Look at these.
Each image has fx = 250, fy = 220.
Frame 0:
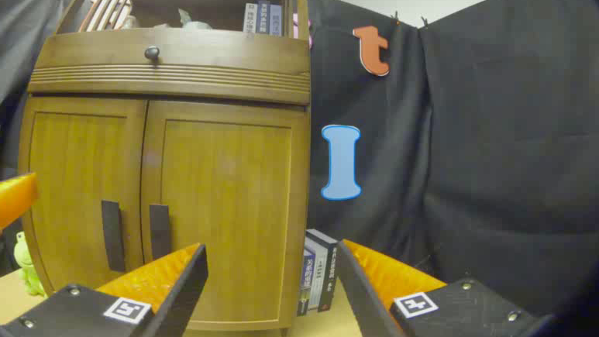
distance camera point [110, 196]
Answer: About 0.314 metres.
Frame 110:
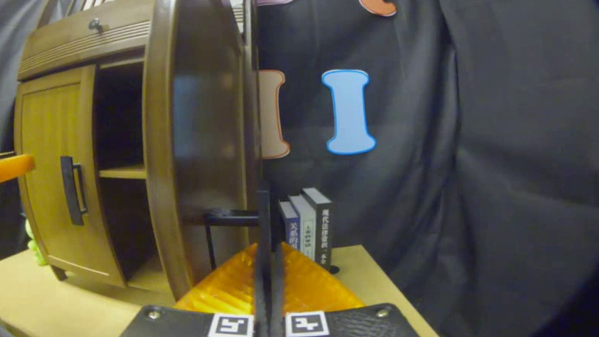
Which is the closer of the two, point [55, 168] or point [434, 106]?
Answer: Point [55, 168] is closest.
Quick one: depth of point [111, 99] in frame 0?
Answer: Somewhere near 0.307 metres.
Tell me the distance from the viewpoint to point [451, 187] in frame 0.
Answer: About 0.859 metres from the camera.
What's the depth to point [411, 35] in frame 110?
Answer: Approximately 0.727 metres.
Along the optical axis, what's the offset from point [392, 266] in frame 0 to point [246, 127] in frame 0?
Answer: 0.268 metres more distance.
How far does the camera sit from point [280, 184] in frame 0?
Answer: Its depth is about 0.409 metres.
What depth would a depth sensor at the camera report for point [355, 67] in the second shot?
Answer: Estimated at 0.734 metres.
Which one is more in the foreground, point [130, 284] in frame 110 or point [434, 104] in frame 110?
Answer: It's point [130, 284] in frame 110.
